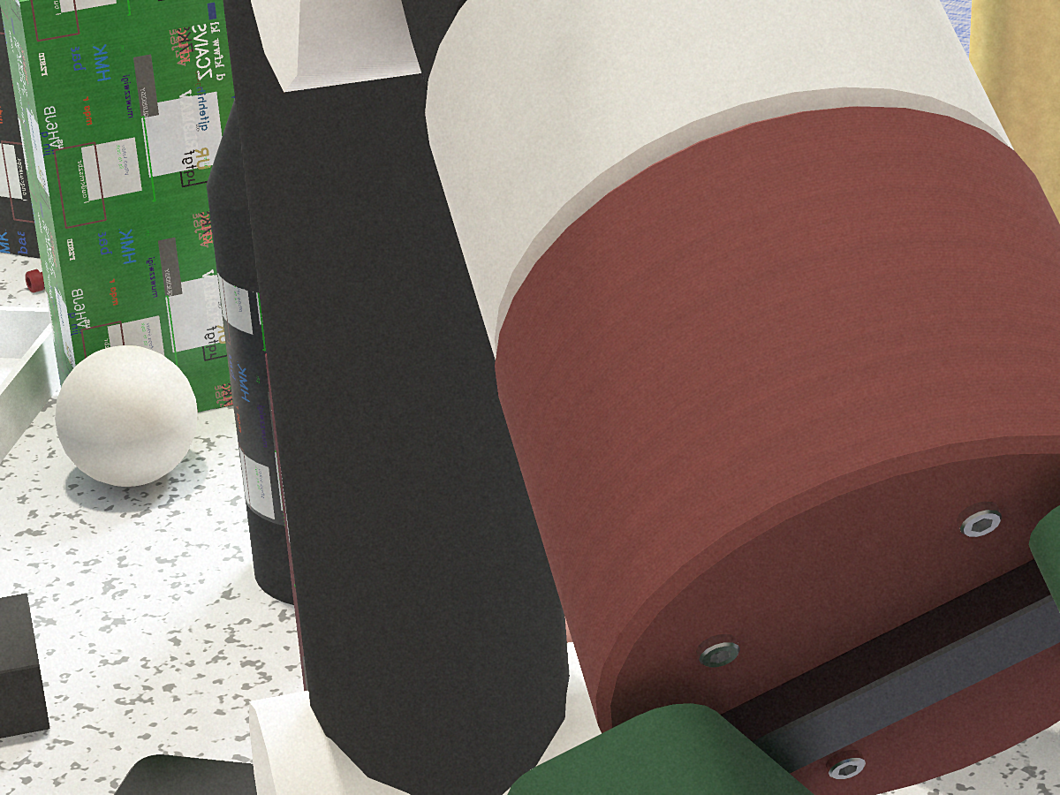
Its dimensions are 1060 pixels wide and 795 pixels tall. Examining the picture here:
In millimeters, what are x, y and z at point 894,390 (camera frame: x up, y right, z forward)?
(1, 41, 283)

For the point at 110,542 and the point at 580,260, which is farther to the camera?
the point at 110,542

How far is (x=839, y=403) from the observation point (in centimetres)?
28.3

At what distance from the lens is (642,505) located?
292 millimetres

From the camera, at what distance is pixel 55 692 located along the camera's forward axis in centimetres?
105.8

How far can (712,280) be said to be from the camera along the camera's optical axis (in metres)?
0.298

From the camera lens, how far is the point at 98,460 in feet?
3.877

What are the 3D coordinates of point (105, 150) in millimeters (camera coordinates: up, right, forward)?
(117, -200, 1202)

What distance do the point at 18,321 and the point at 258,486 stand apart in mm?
293

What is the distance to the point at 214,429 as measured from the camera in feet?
4.138

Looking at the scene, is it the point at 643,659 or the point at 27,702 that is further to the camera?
the point at 27,702

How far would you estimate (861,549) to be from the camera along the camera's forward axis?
288 mm

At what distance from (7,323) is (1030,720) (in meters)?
1.059

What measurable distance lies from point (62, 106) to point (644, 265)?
919mm

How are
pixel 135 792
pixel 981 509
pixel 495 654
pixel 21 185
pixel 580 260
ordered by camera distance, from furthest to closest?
pixel 21 185 > pixel 135 792 > pixel 495 654 > pixel 580 260 > pixel 981 509

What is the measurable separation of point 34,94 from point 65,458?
18.2cm

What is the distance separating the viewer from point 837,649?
304mm
